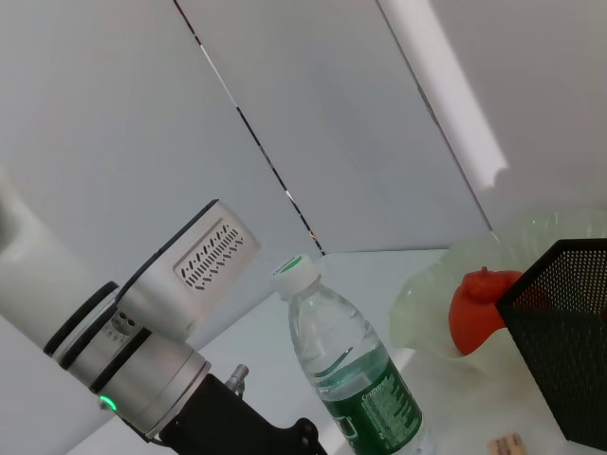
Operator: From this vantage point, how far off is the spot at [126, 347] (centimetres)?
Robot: Around 30.1 cm.
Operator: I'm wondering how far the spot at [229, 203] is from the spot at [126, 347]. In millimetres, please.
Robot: 669 mm
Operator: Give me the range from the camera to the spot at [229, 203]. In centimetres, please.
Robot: Close to 96.1 cm.
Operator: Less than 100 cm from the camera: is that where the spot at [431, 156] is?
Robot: yep
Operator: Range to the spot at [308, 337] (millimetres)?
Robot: Estimated at 396 mm.
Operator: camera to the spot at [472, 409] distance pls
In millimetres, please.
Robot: That's 448 mm.
